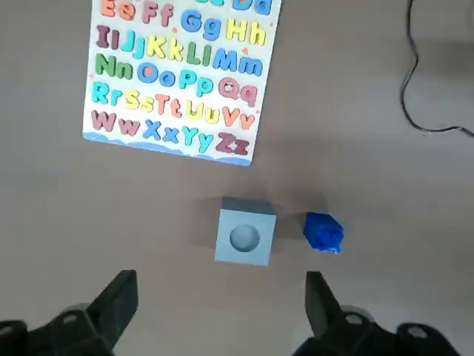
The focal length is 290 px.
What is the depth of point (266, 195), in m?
0.535
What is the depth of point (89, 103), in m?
0.491
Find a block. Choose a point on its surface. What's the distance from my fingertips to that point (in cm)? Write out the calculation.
Where the fingertips would meet: at (223, 275), depth ≈ 15.6 cm
Block: at (247, 222), depth ≈ 46.4 cm
Forward = object depth − fingertip depth = 46.4 − 15.6 = 30.8 cm
Right of the fingertips ≈ 2.3 cm
Down from the fingertips ≈ 1.4 cm
Distance = √(forward² + right² + down²) = √(30.8² + 2.3² + 1.4²) = 30.9 cm
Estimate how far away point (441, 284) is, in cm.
58.1
